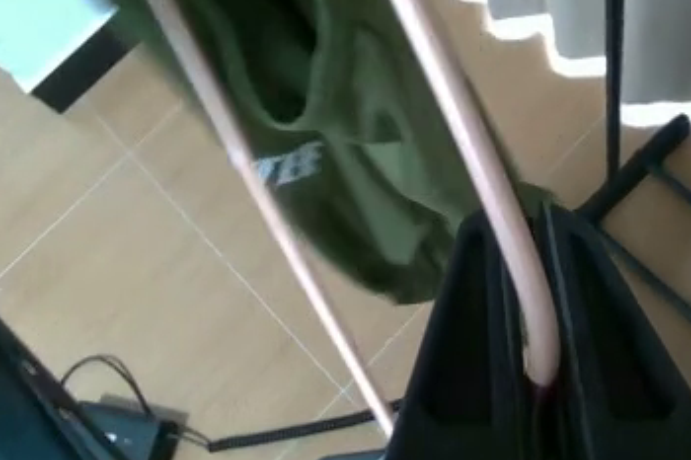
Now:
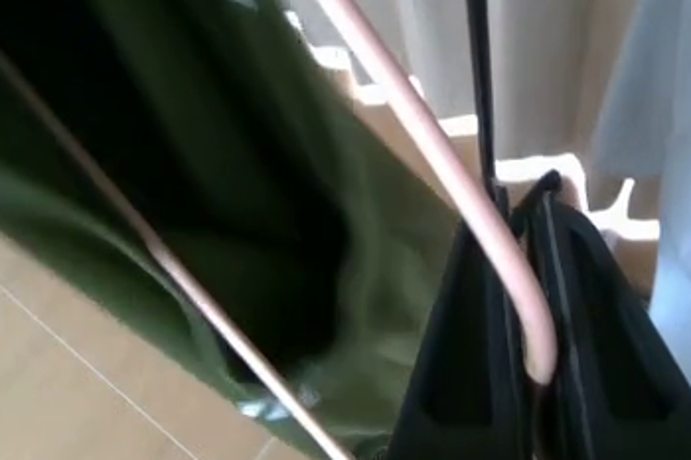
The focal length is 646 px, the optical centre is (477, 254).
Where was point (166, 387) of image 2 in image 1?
[294, 292]
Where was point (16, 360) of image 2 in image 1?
[171, 254]
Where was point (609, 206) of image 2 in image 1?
out of view
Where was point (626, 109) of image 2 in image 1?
out of view
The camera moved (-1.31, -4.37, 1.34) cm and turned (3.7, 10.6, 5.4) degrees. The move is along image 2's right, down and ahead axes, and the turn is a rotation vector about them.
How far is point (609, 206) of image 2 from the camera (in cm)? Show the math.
In image 1: out of view, so can't triangulate
Estimated depth ≈ 116.9 cm
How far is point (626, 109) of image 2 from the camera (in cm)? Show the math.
In image 1: out of view, so can't triangulate
Estimated depth ≈ 77.2 cm
